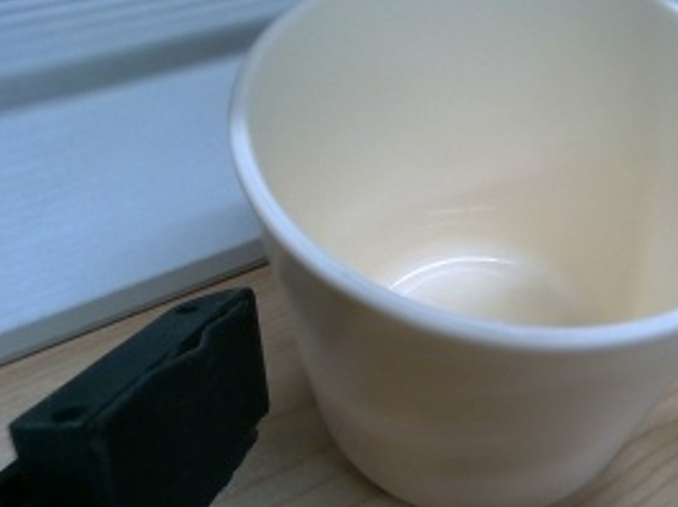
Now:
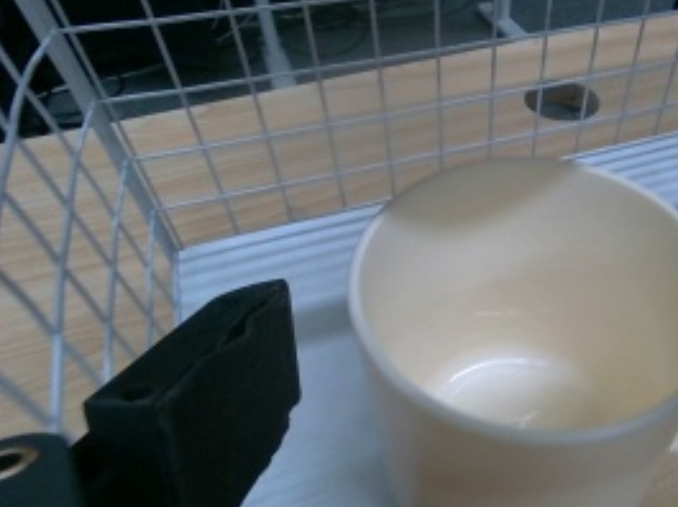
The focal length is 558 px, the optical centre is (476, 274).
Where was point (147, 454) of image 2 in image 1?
on the gripper
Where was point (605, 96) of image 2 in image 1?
out of view
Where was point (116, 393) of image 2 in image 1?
on the gripper
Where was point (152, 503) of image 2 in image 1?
on the gripper
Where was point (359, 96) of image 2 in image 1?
out of view
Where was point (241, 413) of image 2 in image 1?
on the gripper
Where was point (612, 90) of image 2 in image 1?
out of view
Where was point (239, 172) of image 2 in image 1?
out of view
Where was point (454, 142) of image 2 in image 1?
out of view
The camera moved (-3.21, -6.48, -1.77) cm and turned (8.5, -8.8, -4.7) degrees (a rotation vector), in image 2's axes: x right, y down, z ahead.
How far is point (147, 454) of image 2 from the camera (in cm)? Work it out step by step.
In image 1: it moves with the camera, so can't triangulate
Depth by eye ≈ 6.2 cm
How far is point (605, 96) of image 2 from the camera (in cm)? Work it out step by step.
In image 1: out of view, so can't triangulate
Depth by eye ≈ 36.5 cm
